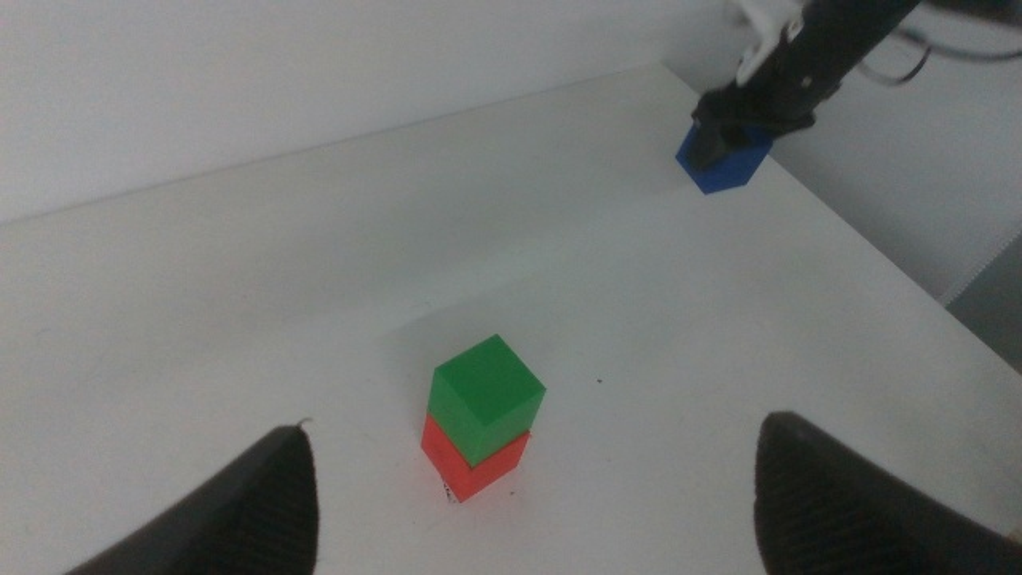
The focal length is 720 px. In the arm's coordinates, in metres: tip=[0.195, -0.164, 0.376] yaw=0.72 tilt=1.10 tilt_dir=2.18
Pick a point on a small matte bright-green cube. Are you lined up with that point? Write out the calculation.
Small matte bright-green cube: pixel (487, 392)
Going straight down, the gripper lands: below the picture
Error right in the picture ≈ 0.030 m
Error up in the picture ≈ 0.178 m
Picture right, in the arm's axes = (cos(yaw), sin(yaw)) = (cos(0.72), sin(0.72)) = (0.752, 0.659)
Picture up, in the arm's axes = (-sin(yaw), cos(yaw)) = (-0.659, 0.752)
Move = error right × picture right + error up × picture up = 0.030 × (0.752, 0.659) + 0.178 × (-0.659, 0.752) = (-0.095, 0.154) m
New position = tip + move = (0.195, -0.164) + (-0.095, 0.154) = (0.100, -0.010) m
Length of the move = √((-0.095)² + 0.154²) = 0.181 m
Lined up (within 0.02 m)? 0.181 ≥ 0.02, so no
